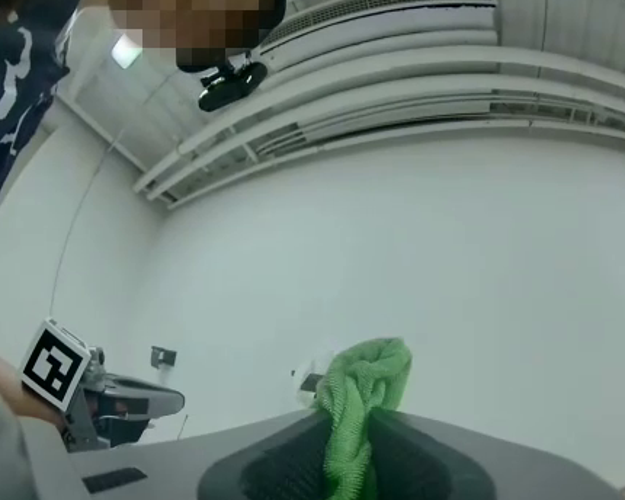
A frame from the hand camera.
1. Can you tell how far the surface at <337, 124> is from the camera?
Around 1.740 meters.
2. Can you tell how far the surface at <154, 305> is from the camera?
Around 1.938 meters.
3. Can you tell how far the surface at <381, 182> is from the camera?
Around 1.395 meters.
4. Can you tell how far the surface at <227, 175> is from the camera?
Around 2.386 meters.
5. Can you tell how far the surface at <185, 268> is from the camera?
Around 1.952 meters.
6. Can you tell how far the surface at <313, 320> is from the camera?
Around 1.062 meters.
